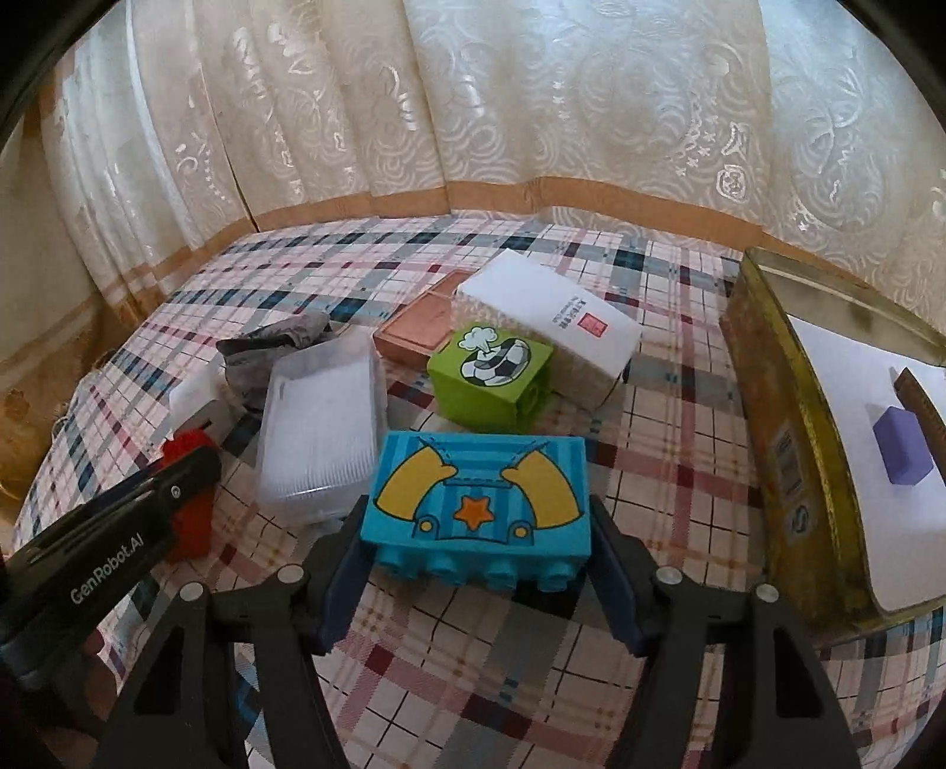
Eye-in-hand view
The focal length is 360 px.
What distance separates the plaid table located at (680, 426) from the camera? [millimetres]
Maybe 142 millimetres.
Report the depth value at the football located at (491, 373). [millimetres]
Looks like 130 millimetres.
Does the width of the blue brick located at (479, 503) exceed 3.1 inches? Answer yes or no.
no
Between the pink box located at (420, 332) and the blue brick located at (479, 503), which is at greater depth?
My answer is the pink box.
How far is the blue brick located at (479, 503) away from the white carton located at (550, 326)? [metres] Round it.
The distance is about 0.08 metres.
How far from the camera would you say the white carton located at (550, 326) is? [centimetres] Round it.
14 centimetres, roughly.
